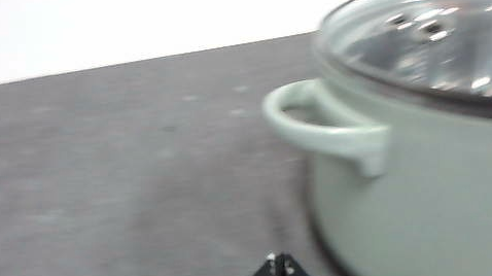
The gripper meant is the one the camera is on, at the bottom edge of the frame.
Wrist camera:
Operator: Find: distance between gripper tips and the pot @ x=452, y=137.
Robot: The Euclidean distance from the gripper fingertips to the pot @ x=452, y=137 is 9.4 cm.
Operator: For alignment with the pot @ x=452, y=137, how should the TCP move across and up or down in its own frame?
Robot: In the gripper frame, pointing the fingers straight at the pot @ x=452, y=137 calls for a shift of 6.7 cm right and 2.2 cm up.
